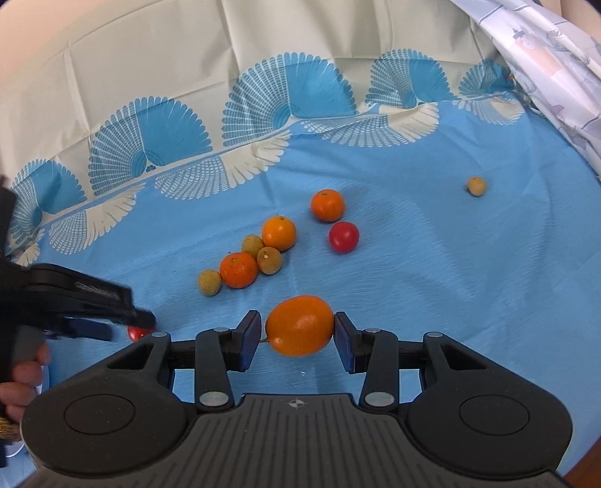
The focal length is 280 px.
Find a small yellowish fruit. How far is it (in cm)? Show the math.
Location: (209, 280)
Edge pixels: (209, 270), (209, 296)
Size in pixels = 296 - 270 = 26 px
Physical size ≈ 2.6 cm
Depth = focal length * physical size / size in pixels = 280 * 2.6 / 26 = 28.0 cm
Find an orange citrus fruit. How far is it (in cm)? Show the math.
Location: (299, 327)
Edge pixels: (299, 296), (299, 356)
Size in pixels = 356 - 296 = 60 px
Physical size ≈ 3.0 cm
Depth = focal length * physical size / size in pixels = 280 * 3.0 / 60 = 14.0 cm
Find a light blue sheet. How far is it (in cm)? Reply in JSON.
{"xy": [499, 271], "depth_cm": 21.6}
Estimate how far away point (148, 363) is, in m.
0.070
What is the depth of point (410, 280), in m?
0.236
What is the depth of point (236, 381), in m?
0.201
